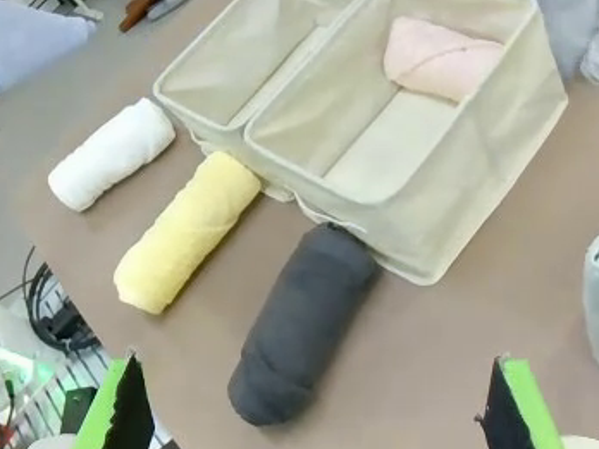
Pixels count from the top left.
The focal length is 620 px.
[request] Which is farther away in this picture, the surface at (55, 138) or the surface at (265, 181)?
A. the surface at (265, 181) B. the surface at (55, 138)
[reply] B. the surface at (55, 138)
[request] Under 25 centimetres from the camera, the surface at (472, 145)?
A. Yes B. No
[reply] B. No
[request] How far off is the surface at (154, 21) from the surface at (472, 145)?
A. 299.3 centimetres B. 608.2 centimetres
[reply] A. 299.3 centimetres
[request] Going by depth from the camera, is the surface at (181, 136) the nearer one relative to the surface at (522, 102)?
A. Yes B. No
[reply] B. No
